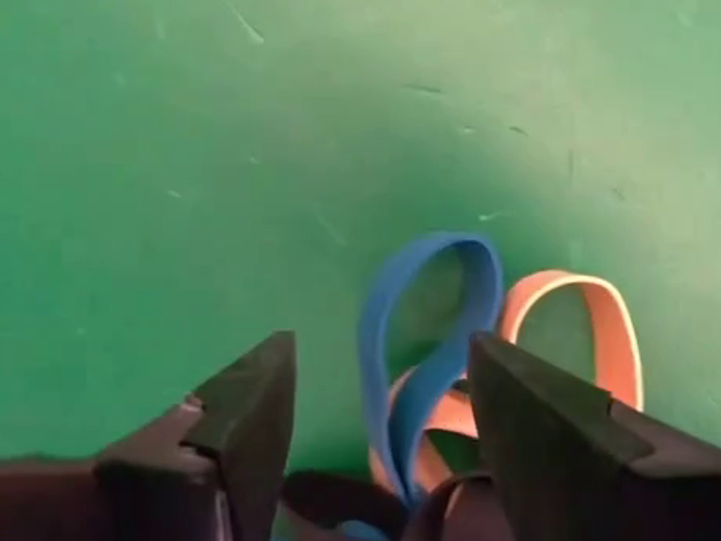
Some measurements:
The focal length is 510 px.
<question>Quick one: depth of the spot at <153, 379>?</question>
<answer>18.5 cm.</answer>
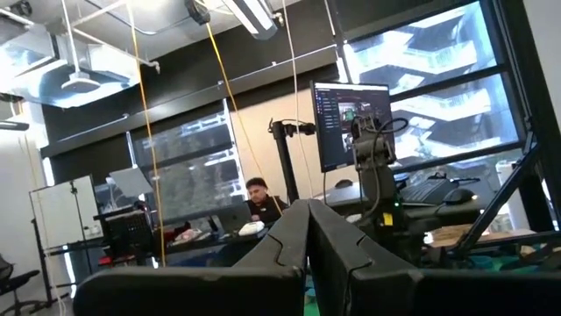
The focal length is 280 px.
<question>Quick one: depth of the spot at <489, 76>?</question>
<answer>279.6 cm.</answer>
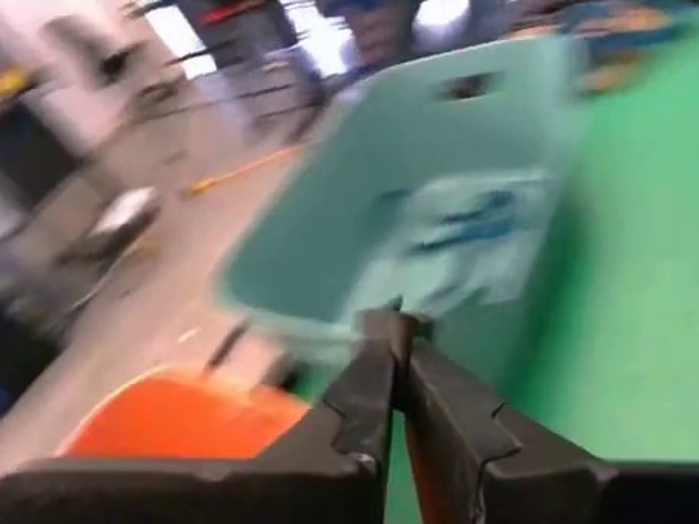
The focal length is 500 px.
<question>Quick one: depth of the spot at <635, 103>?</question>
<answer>44.6 cm.</answer>
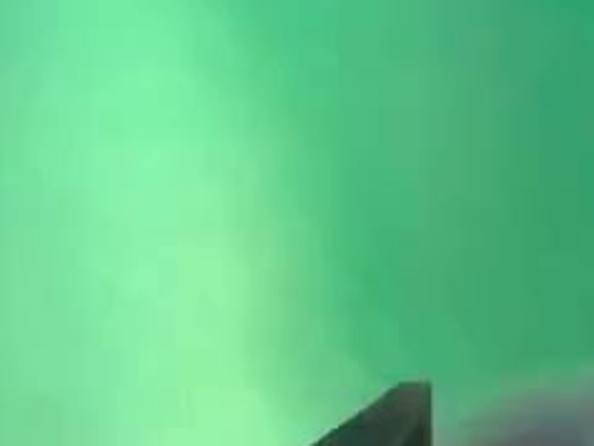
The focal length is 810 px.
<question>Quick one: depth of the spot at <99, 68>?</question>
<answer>40.3 cm.</answer>
